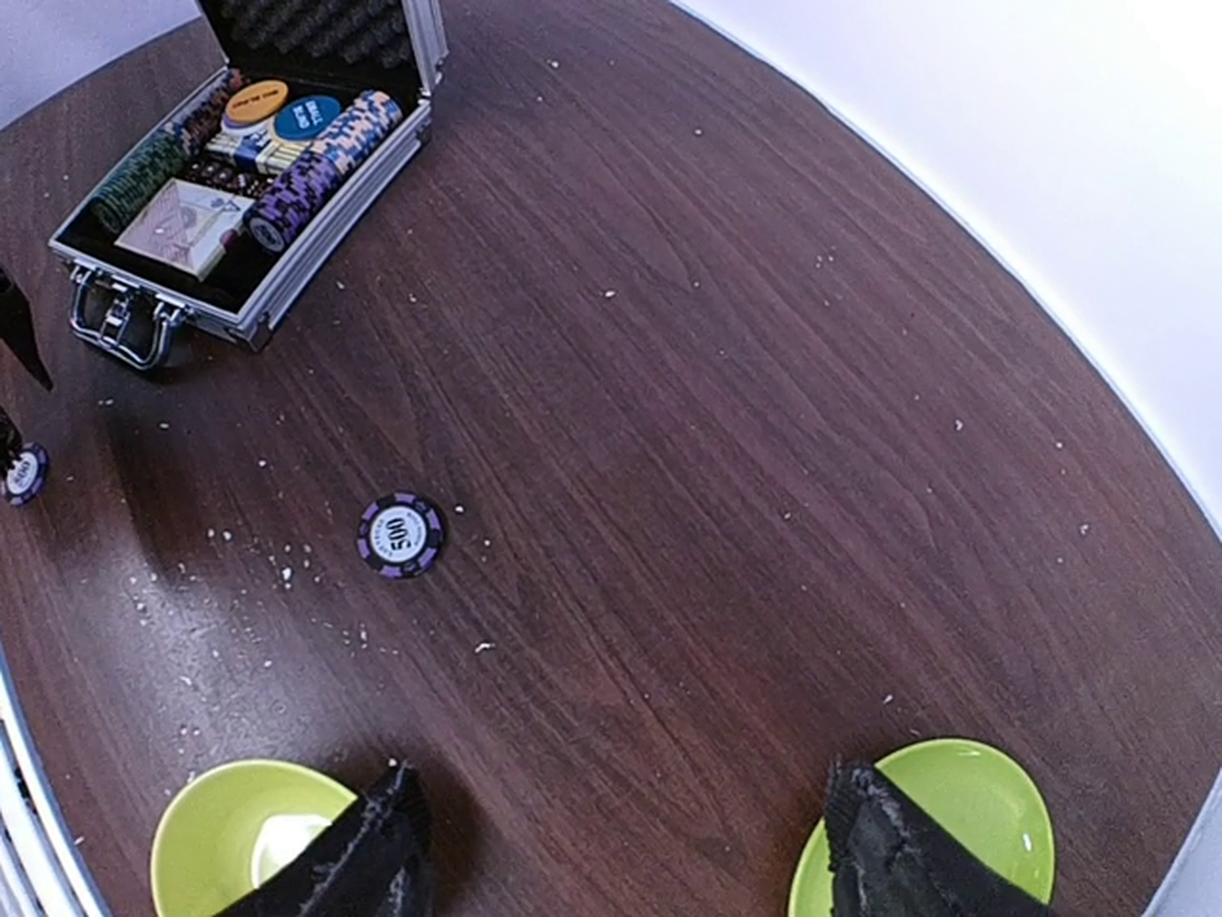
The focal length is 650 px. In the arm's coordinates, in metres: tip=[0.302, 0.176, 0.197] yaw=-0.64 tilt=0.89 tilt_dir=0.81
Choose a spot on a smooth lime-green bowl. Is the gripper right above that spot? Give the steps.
Smooth lime-green bowl: at (235, 826)
Going straight down, the gripper lands at: (572, 775)
Offset right in the image ~ -0.146 m
Offset up in the image ~ -0.036 m
Image right, in the arm's axes = (cos(yaw), sin(yaw)) = (cos(-0.64), sin(-0.64)) = (0.802, -0.597)
Image up, in the arm's axes = (-sin(yaw), cos(yaw)) = (0.597, 0.802)
Move = offset right * image right + offset up * image up = -0.146 * (0.802, -0.597) + (-0.036) * (0.597, 0.802) = (-0.139, 0.058) m
New position = tip + move = (0.302, 0.176) + (-0.139, 0.058) = (0.163, 0.234) m
Distance to move = sqrt((-0.139)**2 + 0.058**2) = 0.151 m
Lined up (within 0.02 m)? 0.151 >= 0.02, so no
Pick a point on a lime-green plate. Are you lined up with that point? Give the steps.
Lime-green plate: at (978, 793)
Going straight down, the gripper lands at: (572, 775)
Offset right in the image ~ 0.200 m
Offset up in the image ~ -0.029 m
Image right, in the arm's axes = (cos(yaw), sin(yaw)) = (cos(-0.64), sin(-0.64)) = (0.802, -0.597)
Image up, in the arm's axes = (-sin(yaw), cos(yaw)) = (0.597, 0.802)
Move = offset right * image right + offset up * image up = 0.200 * (0.802, -0.597) + (-0.029) * (0.597, 0.802) = (0.143, -0.143) m
New position = tip + move = (0.302, 0.176) + (0.143, -0.143) = (0.445, 0.033) m
Distance to move = sqrt(0.143**2 + (-0.143)**2) = 0.202 m
Lined up (within 0.02 m)? 0.202 >= 0.02, so no
